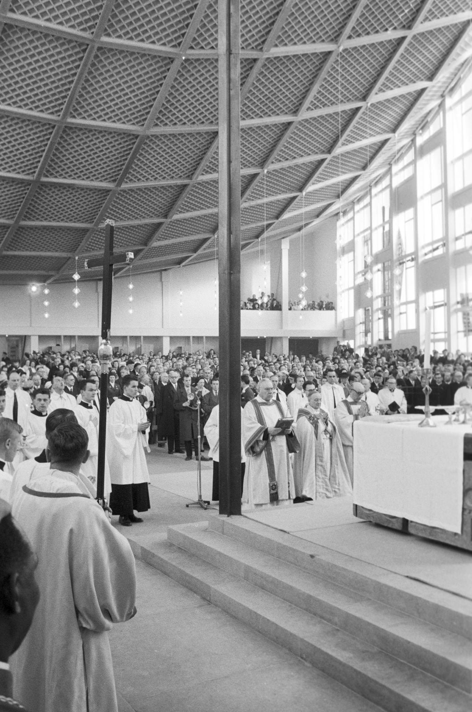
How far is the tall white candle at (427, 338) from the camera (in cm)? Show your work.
Edge pixels: (428, 308), (426, 369)
Physical span ≈ 37.5 cm
Span in the image = √((428 − 426)² + (369 − 308)²) = 61 px
Focal length ≈ 650 px
Depth = focal length × physical span / span in the image = 650 × 37.5 / 61 = 399.6 cm
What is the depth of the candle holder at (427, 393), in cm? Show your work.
Edge pixels: (427, 367), (426, 427)
Physical span ≈ 38.8 cm
Span in the image = √((427 − 426)² + (427 − 367)²) = 60 px
Depth = focal length × physical span / span in the image = 650 × 38.8 / 60 = 420.3 cm
